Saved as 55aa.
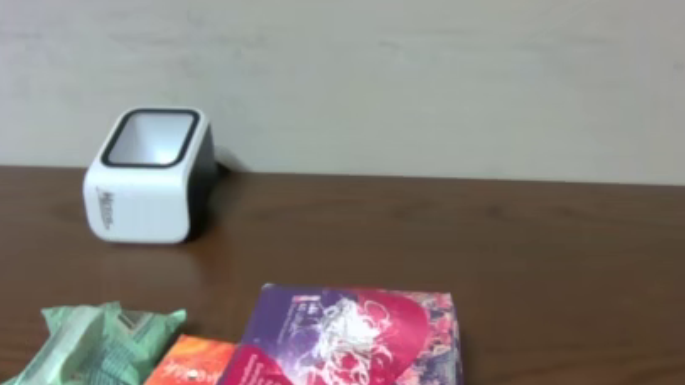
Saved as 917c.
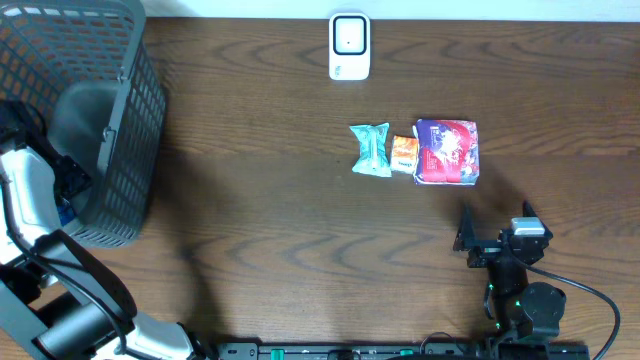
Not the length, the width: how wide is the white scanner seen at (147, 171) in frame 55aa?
Something like 11.2cm.
